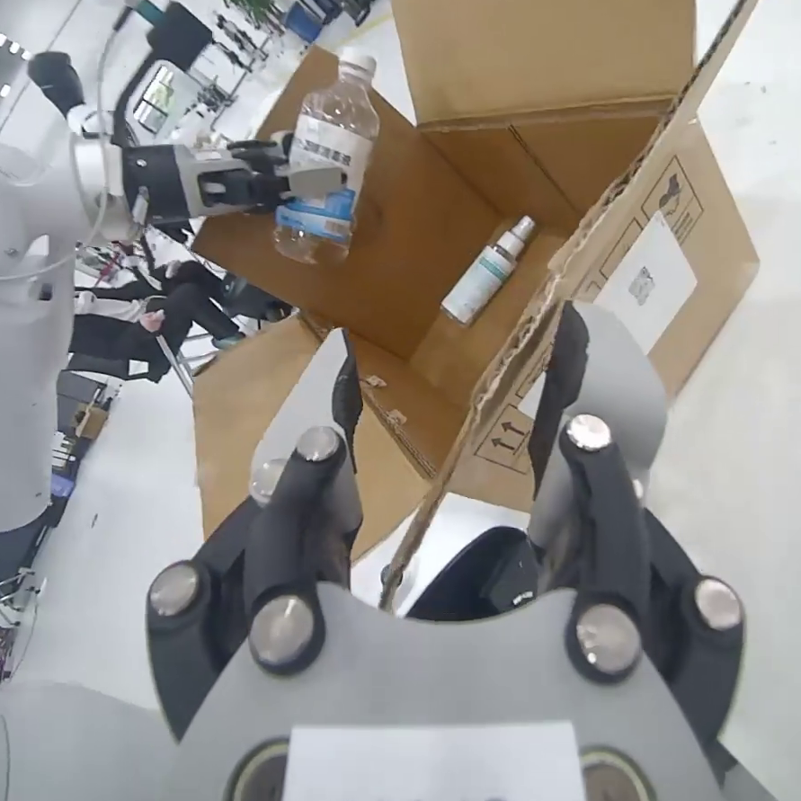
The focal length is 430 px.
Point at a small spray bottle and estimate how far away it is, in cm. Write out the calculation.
Position in the image: (489, 273)
Edge pixels: (452, 318), (531, 218)
Span in the image = sqrt((531 - 452)**2 + (318 - 218)**2) = 127 px
Actual span ~ 13.7 cm
Distance = focal length * actual span / span in the image = 430 * 13.7 / 127 = 46.4 cm
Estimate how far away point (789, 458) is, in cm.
24.8
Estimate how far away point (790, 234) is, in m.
0.30
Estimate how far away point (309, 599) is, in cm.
6.0
